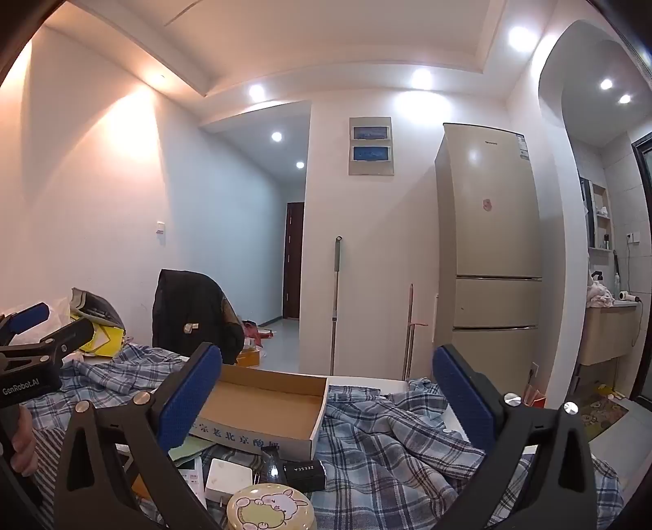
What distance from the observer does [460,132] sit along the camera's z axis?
104.7 cm

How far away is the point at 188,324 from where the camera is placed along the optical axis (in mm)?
1389

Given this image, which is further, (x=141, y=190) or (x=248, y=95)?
(x=248, y=95)

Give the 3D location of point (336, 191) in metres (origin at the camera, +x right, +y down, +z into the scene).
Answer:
(0.085, -0.577, 1.728)

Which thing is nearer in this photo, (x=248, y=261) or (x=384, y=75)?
(x=384, y=75)

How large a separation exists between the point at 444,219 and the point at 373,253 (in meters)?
0.525

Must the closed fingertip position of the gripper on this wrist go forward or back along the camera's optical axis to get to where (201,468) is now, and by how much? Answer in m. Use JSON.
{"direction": "forward", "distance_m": 0.056}

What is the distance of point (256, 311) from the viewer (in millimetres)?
3716

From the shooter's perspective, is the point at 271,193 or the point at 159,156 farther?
the point at 271,193

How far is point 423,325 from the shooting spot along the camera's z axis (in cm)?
156.8

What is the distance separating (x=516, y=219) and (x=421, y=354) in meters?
1.056

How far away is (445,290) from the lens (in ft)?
4.309

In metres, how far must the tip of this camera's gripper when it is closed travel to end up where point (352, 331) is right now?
1.599

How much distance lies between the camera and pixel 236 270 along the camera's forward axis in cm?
316.6

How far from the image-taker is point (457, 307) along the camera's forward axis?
1076 mm

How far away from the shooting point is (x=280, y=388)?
41.9cm

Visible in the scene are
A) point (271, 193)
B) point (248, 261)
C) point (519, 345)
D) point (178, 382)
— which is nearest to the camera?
point (178, 382)

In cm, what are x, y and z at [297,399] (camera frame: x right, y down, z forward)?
(-4.8, 22.3, 39.8)

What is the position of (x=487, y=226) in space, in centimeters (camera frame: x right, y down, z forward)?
(79.5, -22.4, 102.7)

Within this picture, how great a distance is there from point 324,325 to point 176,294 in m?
1.020

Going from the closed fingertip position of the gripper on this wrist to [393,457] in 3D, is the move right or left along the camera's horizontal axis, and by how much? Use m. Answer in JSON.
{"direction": "right", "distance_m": 0.082}

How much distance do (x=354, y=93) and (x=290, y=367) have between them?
2.582 m

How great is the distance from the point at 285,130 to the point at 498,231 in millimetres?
2395

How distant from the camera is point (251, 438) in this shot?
0.772 feet

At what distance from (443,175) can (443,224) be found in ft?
0.992

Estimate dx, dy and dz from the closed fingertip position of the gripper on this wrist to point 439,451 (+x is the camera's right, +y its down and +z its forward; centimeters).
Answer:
(13.4, 17.7, 8.8)

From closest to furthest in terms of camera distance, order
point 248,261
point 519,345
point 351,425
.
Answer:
1. point 351,425
2. point 519,345
3. point 248,261
